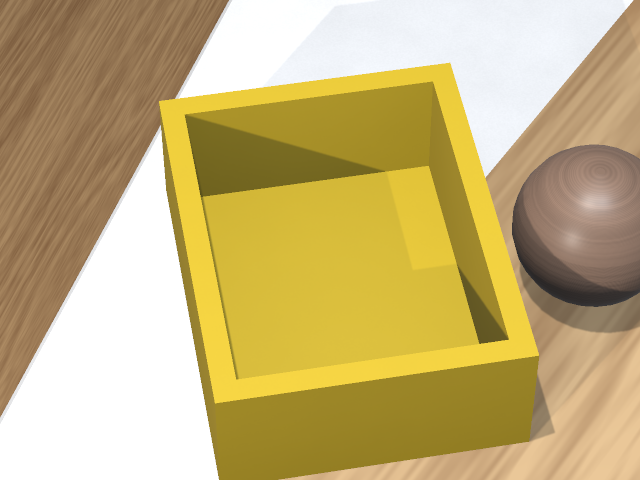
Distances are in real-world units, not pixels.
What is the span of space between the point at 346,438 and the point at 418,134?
0.131 m

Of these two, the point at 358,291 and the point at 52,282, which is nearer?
the point at 358,291

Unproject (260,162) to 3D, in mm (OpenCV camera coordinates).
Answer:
(-21, -27, 802)

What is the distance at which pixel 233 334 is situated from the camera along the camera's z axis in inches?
30.33

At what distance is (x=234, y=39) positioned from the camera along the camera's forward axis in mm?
866

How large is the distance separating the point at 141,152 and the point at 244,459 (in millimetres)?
1261

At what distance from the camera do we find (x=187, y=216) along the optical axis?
74.7 cm

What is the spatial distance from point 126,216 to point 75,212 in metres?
1.125

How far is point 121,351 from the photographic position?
771mm

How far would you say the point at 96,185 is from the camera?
1.946 metres

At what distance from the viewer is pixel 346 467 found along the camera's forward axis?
73.8cm

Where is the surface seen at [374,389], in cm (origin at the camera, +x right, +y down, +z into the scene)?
(1.7, 4.6, 70.8)

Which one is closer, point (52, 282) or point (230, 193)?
point (230, 193)

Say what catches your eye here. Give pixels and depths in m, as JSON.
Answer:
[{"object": "ball", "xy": [582, 225], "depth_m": 0.742}]

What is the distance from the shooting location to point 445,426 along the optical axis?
730mm

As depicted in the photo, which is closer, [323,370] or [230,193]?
[323,370]

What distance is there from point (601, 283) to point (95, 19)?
54.17 inches

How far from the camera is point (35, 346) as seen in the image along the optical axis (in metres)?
1.834
